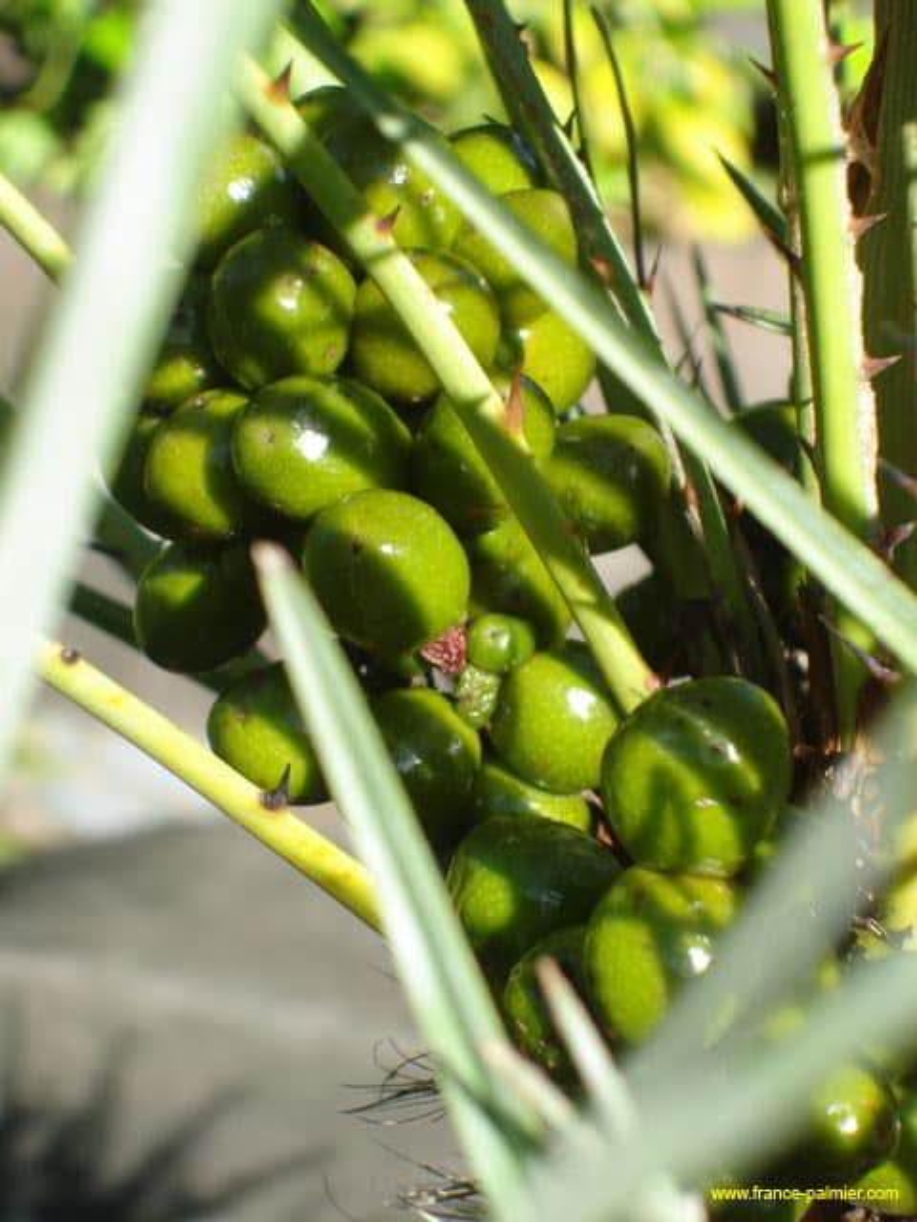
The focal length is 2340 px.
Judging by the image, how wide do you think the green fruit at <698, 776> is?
0.8 inches or so.
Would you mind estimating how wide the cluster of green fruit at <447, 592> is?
Best guess: 2.3 inches.
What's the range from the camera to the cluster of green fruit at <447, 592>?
Depth: 10.1 inches.
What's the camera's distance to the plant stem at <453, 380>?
That's 9.4 inches.
